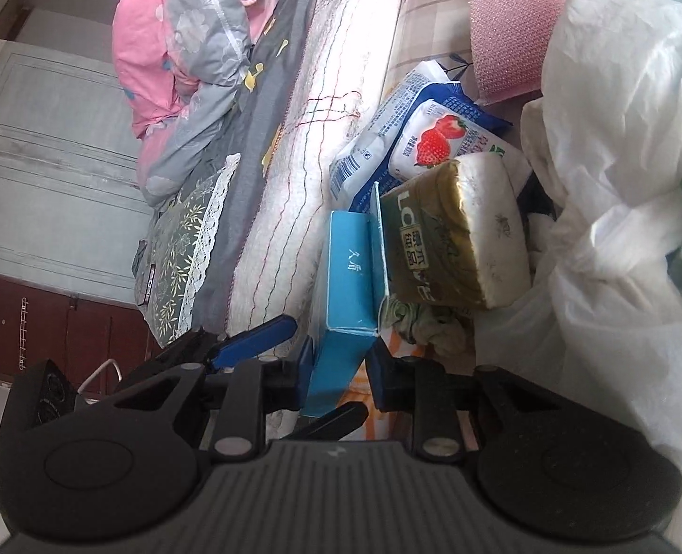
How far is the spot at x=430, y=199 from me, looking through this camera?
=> Roughly 4.8 in.
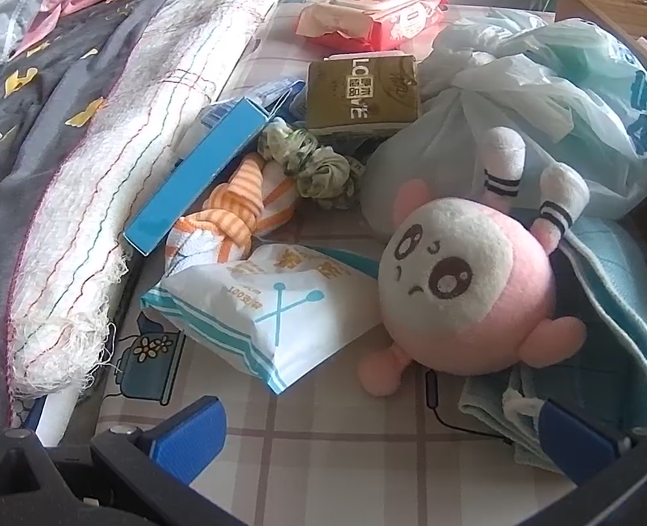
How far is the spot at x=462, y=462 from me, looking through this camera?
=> Roughly 8.8 in.
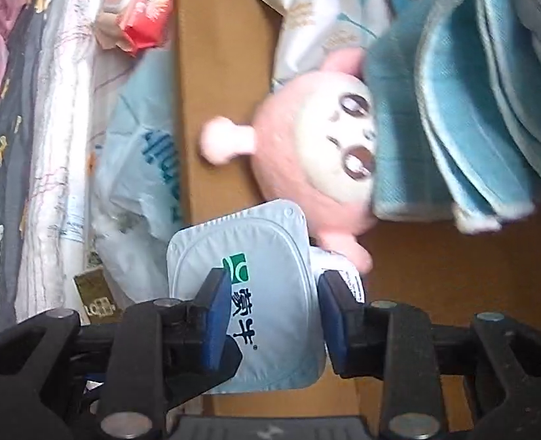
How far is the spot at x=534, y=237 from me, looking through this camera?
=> Roughly 9.2 in.
